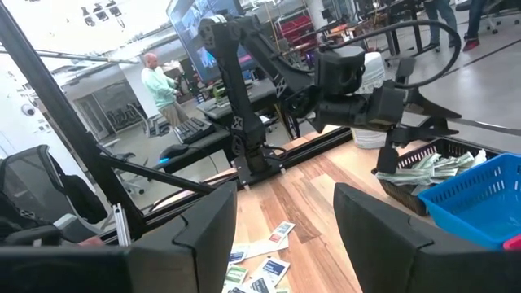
How far should the hand move laterally to line up with the blue bin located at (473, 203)? 30.3 cm right
How far in front of the end effector tip, along its axis, is the blue bin? About 23.8 cm
